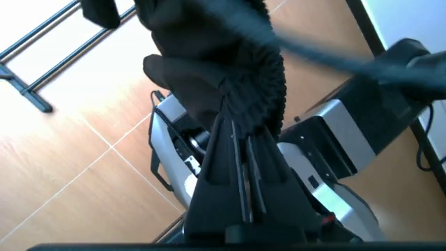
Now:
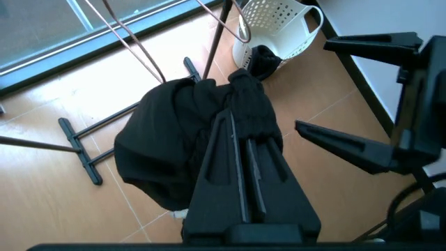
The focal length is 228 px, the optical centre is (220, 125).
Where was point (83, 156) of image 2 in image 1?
[17, 82]
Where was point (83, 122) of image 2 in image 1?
[0, 40]
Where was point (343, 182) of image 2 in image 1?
[310, 76]
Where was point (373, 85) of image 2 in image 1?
out of view
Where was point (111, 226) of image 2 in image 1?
[77, 150]
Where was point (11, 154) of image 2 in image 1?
out of view
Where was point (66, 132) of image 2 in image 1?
out of view
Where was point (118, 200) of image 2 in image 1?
[76, 124]
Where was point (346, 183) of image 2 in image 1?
[313, 76]
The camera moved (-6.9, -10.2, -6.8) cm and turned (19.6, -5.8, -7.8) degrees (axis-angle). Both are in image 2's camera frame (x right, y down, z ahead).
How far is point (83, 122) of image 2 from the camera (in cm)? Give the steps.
Same point in image 1: (0, 40)
Lens distortion: small
With the camera's turn undone = (0, 40) rotated by (-19.6, 5.8, 7.8) degrees = (61, 102)
Parallax in x = 61 - 83 = -22 px
Pixels from centre = 61 - 220 = -159 px
Depth = (focal length * move right - pixels from centre * move ahead) / parallax = (228 * (-6.9) - (-159) * (-6.8)) / (-22) = (-1573.2 - 1081.2) / (-22) = -2654.4 / (-22) = 120.7 cm
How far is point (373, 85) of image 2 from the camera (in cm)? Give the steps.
Same point in image 1: out of view, so can't triangulate
Depth by eye ~ 152.7 cm
